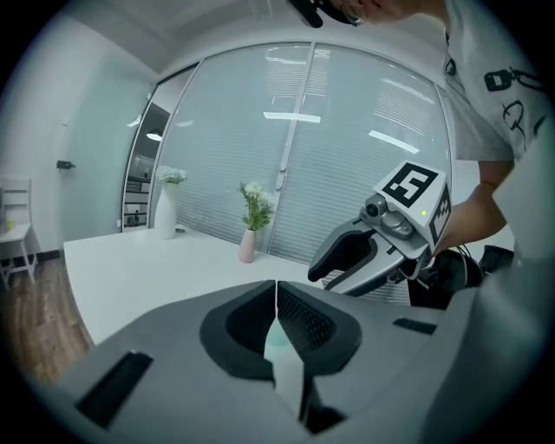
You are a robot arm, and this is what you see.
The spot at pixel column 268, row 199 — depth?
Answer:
47.8 cm.
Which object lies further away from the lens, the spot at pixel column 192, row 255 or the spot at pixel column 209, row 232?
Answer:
The spot at pixel column 209, row 232.
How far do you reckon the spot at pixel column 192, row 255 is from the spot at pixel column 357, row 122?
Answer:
99.6 cm.
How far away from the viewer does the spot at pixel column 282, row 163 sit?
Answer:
63.5 cm.
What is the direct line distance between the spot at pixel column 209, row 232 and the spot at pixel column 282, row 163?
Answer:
58.1 cm.
